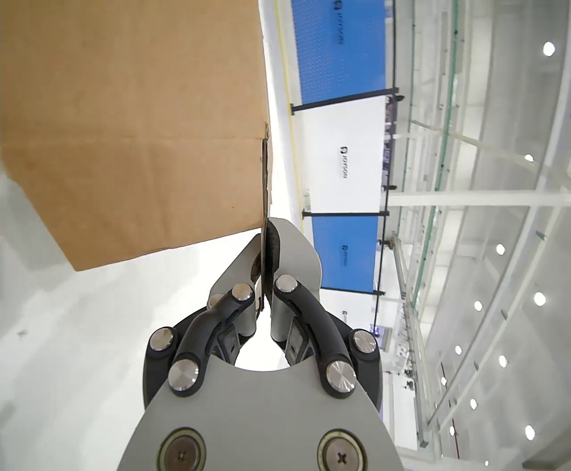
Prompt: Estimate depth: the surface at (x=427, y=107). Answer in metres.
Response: 4.24 metres

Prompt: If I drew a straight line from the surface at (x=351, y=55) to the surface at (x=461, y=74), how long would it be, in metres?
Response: 3.37 metres

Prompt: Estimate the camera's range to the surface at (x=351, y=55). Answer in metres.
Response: 2.20 metres

